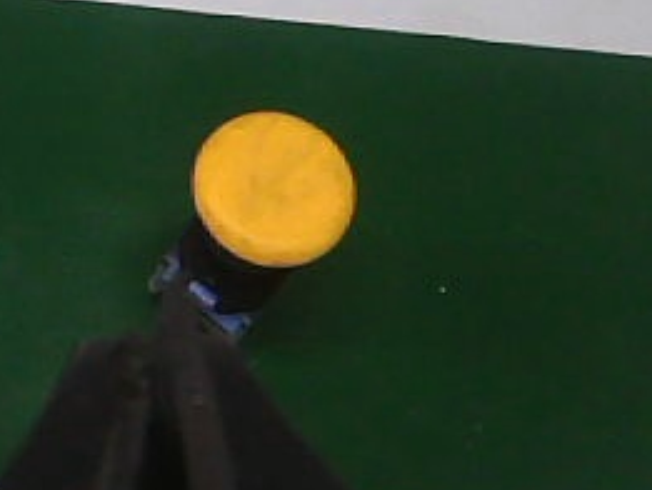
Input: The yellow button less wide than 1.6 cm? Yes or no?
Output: no
